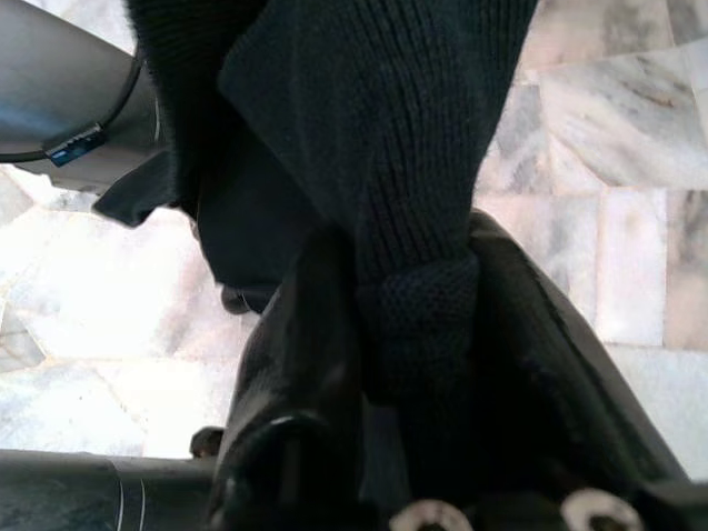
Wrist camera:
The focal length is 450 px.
Prompt: Along the viewing direction, how far away is the spot at <57, 482>? Tell me briefly.
Response: The spot at <57, 482> sits about 232 mm away.

Prompt: What's the distance to the spot at <529, 93> from the camera position? Tell me briefly.
Response: Estimated at 918 mm.

Prompt: For the spot at <636, 502> and the spot at <657, 58>, which is farther from the camera? Tell me briefly.
Response: I'd go with the spot at <657, 58>.

Prompt: Can you see whether the spot at <551, 182> or the spot at <6, 490> is farther from the camera? Tell me briefly.
Response: It would be the spot at <551, 182>.

Prompt: Distance of the spot at <233, 81> from the lens? Tell me briefly.
Response: That's 90 mm.

Prompt: How long would a straight line from the spot at <551, 182> to the spot at <57, 482> be? Tell me briefly.
Response: About 860 mm apart.

